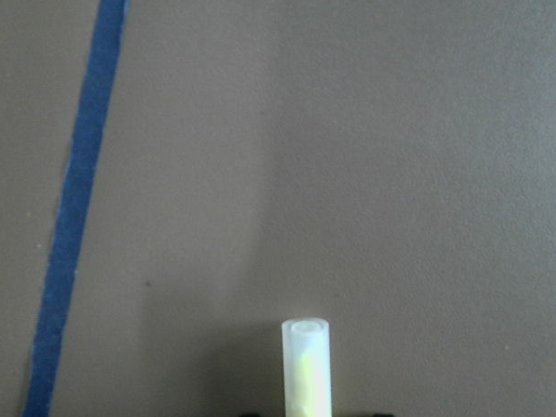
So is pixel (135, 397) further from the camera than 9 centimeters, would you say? yes
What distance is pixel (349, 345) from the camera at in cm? 14.9 centimeters
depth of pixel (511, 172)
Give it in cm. 14.4 centimeters
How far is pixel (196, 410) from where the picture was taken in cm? 15.0 centimeters
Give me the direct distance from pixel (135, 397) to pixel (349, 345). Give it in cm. 7.9 centimeters
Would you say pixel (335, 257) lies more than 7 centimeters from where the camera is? yes
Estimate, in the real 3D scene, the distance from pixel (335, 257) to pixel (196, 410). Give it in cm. 7.5 centimeters
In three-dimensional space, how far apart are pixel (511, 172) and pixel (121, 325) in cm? 14.6 centimeters
